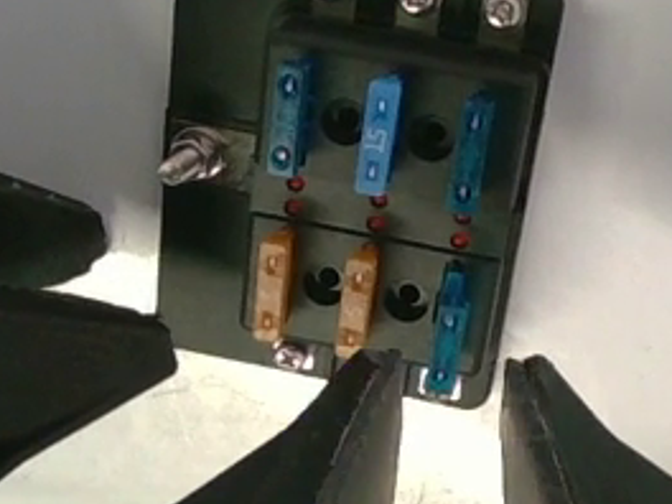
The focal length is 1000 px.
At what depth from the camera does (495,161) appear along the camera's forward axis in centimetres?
17.6

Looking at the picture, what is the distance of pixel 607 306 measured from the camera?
19.1 cm

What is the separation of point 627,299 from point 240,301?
77 millimetres

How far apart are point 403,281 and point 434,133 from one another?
3.0 centimetres

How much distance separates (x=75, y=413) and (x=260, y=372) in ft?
0.148

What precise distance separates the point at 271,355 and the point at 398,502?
0.143 feet

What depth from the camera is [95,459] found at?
9.36 inches

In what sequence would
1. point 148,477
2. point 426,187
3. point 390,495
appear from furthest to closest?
point 148,477
point 426,187
point 390,495

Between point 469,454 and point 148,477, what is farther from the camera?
point 148,477

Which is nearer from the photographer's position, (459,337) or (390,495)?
(390,495)

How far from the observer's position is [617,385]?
196 mm

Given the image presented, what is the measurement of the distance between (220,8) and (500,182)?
6.1cm

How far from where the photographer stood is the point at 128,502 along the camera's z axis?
23.9 cm

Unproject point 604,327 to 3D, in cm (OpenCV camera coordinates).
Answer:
(5.3, 1.5, 19.3)

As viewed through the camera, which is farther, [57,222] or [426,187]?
[57,222]

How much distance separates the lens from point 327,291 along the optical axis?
0.653 ft

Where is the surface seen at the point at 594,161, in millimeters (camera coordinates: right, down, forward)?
(48, -17, 183)

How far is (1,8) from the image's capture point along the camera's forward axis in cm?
20.6

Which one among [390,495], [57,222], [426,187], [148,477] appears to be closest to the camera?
[390,495]

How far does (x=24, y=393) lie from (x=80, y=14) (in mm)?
74

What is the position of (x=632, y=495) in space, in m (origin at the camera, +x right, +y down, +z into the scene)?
(0.026, 0.022, 0.086)

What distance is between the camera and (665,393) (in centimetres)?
19.4

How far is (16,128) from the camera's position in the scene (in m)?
0.214
